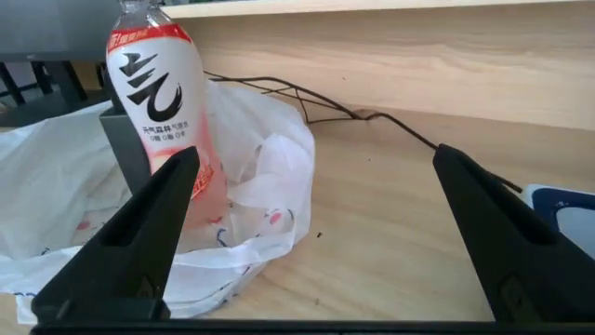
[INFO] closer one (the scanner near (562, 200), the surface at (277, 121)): the scanner near (562, 200)
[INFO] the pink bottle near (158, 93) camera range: 0.216m
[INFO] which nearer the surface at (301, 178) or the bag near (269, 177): the surface at (301, 178)
